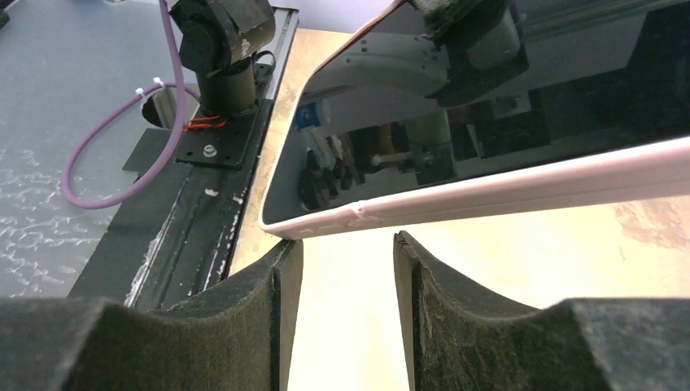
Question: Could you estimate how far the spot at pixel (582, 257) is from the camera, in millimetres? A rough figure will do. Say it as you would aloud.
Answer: three hundred fifty-two millimetres

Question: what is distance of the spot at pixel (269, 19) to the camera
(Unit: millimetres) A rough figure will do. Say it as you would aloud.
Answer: three hundred forty-eight millimetres

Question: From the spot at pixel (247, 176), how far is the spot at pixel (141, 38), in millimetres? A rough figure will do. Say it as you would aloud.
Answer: three hundred nineteen millimetres

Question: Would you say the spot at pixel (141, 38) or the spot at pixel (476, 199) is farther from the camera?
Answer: the spot at pixel (141, 38)

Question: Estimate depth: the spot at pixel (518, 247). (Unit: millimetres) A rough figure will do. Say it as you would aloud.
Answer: three hundred fifty-two millimetres

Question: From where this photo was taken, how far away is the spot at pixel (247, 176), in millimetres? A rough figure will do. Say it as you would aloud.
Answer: three hundred seventy-three millimetres

